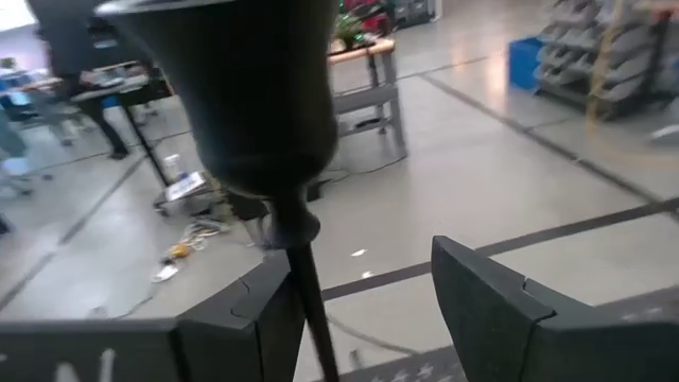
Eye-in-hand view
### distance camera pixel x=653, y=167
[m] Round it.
Around 1.9 meters.

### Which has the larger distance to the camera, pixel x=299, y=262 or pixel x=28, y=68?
Pixel x=28, y=68 sits farther back.

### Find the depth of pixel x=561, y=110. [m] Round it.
Maybe 2.8 meters.

